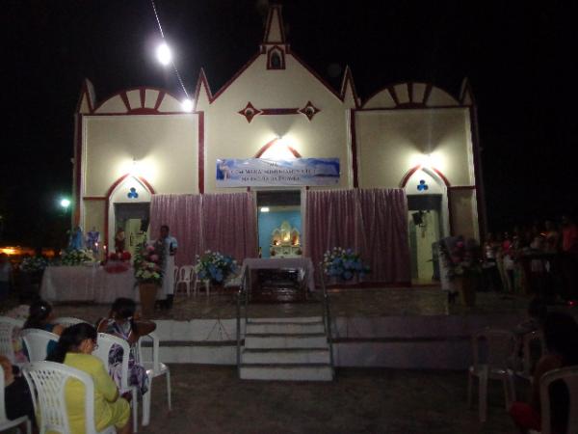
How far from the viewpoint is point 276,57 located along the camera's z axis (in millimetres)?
12016

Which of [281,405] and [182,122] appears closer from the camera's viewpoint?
[281,405]

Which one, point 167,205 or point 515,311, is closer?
point 515,311

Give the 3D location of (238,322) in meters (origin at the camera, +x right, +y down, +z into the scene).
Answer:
(-0.64, 1.34, 5.82)

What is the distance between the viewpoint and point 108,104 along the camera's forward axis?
11.7m

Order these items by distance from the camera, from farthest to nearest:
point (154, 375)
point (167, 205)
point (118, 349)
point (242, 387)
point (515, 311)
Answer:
point (167, 205), point (515, 311), point (242, 387), point (154, 375), point (118, 349)

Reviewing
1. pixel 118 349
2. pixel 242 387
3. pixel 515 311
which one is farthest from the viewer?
pixel 515 311

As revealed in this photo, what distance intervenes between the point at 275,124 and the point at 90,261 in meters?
5.50

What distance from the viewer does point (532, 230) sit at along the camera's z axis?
893cm

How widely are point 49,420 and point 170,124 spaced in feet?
31.8

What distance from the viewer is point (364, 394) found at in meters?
4.93

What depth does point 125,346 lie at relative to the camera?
3611mm

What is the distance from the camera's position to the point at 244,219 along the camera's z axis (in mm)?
11312

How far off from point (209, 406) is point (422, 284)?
7.80 m

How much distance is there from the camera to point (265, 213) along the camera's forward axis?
14.1 m

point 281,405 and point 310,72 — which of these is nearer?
point 281,405

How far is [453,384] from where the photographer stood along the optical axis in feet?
17.5

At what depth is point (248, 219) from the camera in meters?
11.3

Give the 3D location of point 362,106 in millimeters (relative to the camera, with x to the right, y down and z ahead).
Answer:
(1894, -2835, 11758)

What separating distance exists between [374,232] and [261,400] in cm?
703

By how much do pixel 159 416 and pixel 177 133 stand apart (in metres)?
8.50

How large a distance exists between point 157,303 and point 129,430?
4.72 metres

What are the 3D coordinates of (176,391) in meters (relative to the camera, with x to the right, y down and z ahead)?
(-1.25, 1.93, 5.08)
